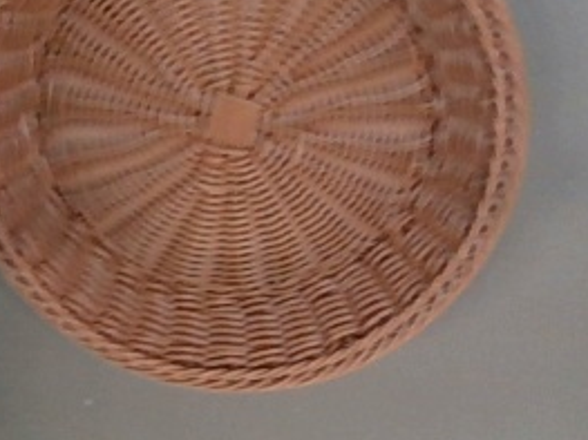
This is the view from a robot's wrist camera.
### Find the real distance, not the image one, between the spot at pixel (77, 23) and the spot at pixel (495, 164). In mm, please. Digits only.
231

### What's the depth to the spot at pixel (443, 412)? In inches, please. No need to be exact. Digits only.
22

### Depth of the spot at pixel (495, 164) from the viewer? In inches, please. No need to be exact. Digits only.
18

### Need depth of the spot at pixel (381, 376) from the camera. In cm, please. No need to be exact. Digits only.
56

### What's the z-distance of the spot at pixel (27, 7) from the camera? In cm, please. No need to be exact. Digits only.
43

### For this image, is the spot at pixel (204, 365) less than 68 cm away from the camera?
yes

